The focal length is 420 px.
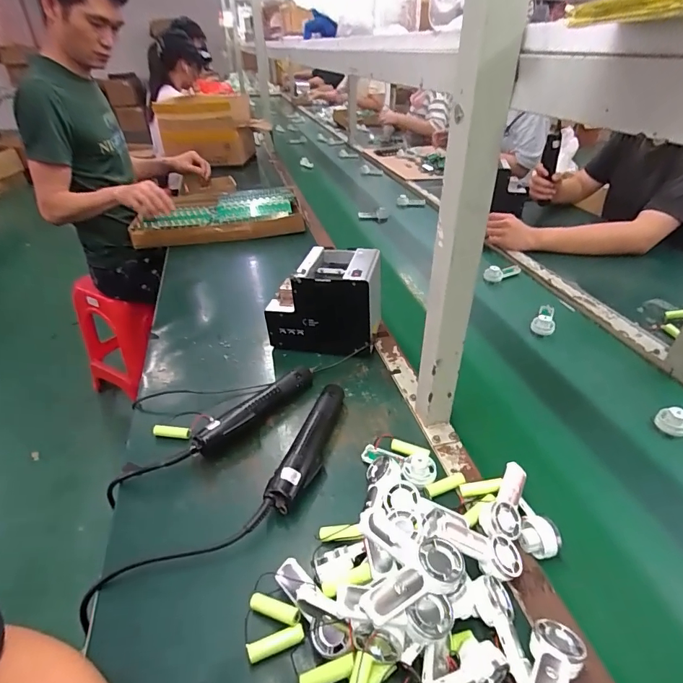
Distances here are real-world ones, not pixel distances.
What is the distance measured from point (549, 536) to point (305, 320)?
0.445m

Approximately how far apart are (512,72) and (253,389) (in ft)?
1.683

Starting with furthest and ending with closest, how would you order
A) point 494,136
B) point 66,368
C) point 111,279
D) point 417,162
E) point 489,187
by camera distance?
point 66,368, point 417,162, point 111,279, point 489,187, point 494,136

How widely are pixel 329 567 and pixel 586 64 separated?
46.5cm

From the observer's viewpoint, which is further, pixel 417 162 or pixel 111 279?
pixel 417 162

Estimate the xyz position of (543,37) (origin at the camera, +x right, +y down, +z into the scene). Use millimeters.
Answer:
(159, -239, 333)

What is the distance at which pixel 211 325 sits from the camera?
0.825 metres

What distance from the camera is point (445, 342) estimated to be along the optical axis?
1.701 feet

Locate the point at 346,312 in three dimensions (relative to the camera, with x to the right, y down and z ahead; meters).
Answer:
(0.009, -0.047, 0.676)

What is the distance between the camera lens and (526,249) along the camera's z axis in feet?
3.550

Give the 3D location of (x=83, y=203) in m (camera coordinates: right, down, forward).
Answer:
(-0.692, -0.369, 1.136)

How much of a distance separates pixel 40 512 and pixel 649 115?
5.812 feet

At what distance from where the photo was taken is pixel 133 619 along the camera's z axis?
1.352 feet

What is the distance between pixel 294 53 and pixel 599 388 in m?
1.153

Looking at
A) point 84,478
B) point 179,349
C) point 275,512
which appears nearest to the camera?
point 275,512

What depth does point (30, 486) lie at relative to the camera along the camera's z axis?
1.444 m

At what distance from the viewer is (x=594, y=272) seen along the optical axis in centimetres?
104.1

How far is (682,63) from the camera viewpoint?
0.244 metres

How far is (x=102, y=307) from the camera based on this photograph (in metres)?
1.401

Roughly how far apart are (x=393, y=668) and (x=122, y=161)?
1.384m

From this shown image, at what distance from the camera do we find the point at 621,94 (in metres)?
0.278

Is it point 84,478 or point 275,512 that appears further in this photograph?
point 84,478

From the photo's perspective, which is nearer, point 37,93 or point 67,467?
point 37,93
